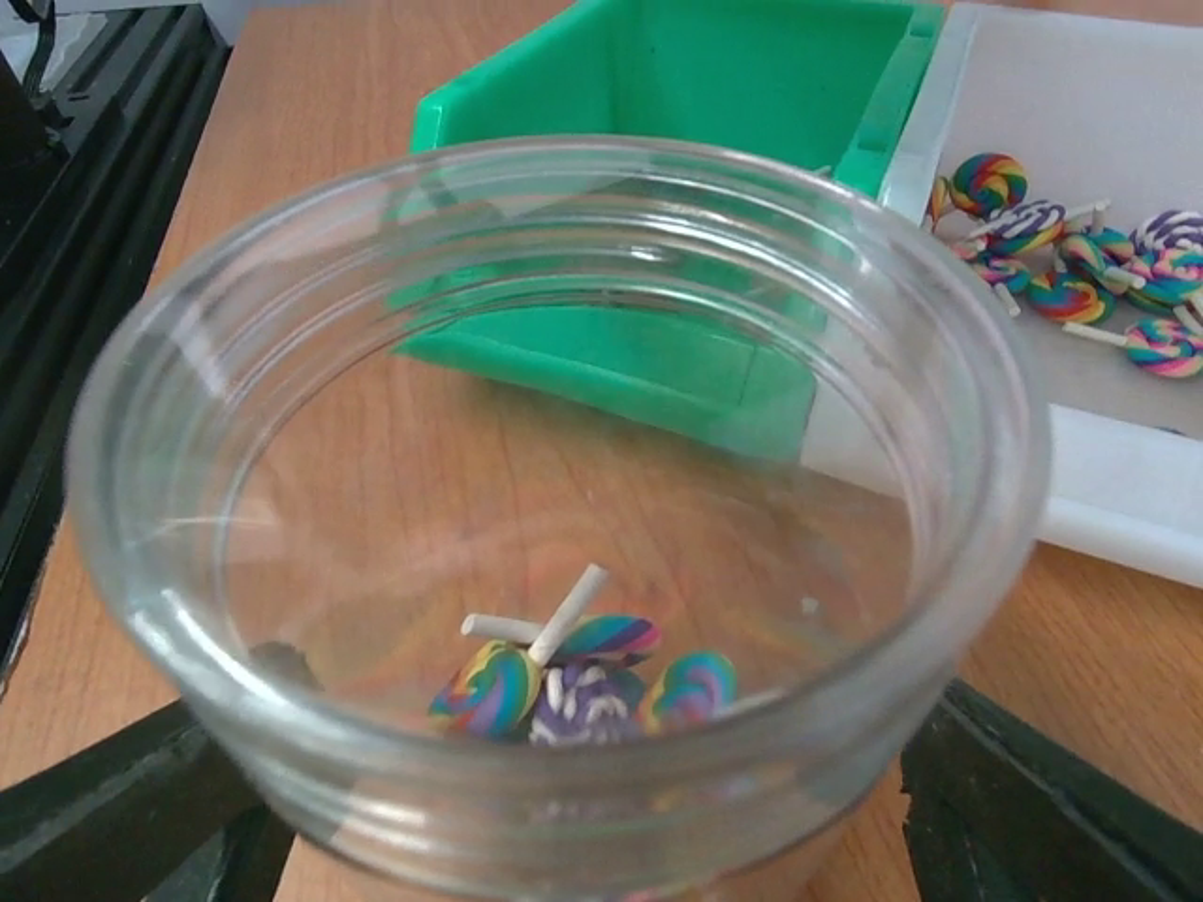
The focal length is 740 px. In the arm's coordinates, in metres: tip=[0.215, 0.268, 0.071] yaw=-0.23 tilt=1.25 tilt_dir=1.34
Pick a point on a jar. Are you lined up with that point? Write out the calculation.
Jar: at (482, 371)
Where the gripper would land if it went straight down: (612, 863)
Offset right in the picture ≈ -0.036 m
Offset up in the picture ≈ 0.114 m
Picture right, in the arm's axes = (cos(yaw), sin(yaw)) = (cos(-0.23), sin(-0.23)) = (0.974, -0.228)
Picture up, in the arm's axes = (-sin(yaw), cos(yaw)) = (0.228, 0.974)
Move = offset right * picture right + offset up * picture up = -0.036 * (0.974, -0.228) + 0.114 * (0.228, 0.974) = (-0.009, 0.119) m
Target = tip + move = (0.215, 0.268) + (-0.009, 0.119) = (0.206, 0.387) m
Distance to move = sqrt((-0.009)^2 + 0.119^2) = 0.119 m
Lined up (within 0.02 m)? 0.119 >= 0.02, so no
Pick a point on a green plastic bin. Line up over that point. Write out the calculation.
Green plastic bin: at (803, 83)
Where the gripper would land if it went straight down: (612, 863)
Offset right in the picture ≈ 0.070 m
Offset up in the picture ≈ 0.246 m
Picture right, in the arm's axes = (cos(yaw), sin(yaw)) = (cos(-0.23), sin(-0.23)) = (0.974, -0.228)
Picture up, in the arm's axes = (-sin(yaw), cos(yaw)) = (0.228, 0.974)
Move = offset right * picture right + offset up * picture up = 0.070 * (0.974, -0.228) + 0.246 * (0.228, 0.974) = (0.124, 0.224) m
Target = tip + move = (0.215, 0.268) + (0.124, 0.224) = (0.339, 0.492) m
Distance to move = sqrt(0.124^2 + 0.224^2) = 0.256 m
Lined up already (within 0.02 m)? 0.256 >= 0.02, so no
